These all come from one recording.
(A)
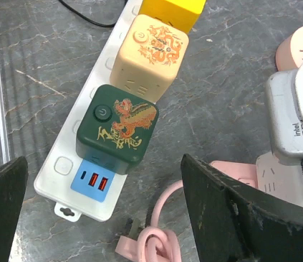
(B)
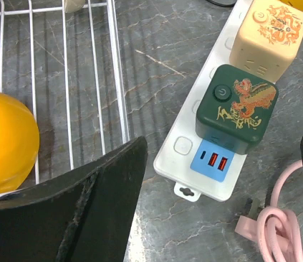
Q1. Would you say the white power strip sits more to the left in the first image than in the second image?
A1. yes

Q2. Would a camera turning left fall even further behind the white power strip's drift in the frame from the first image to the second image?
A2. yes

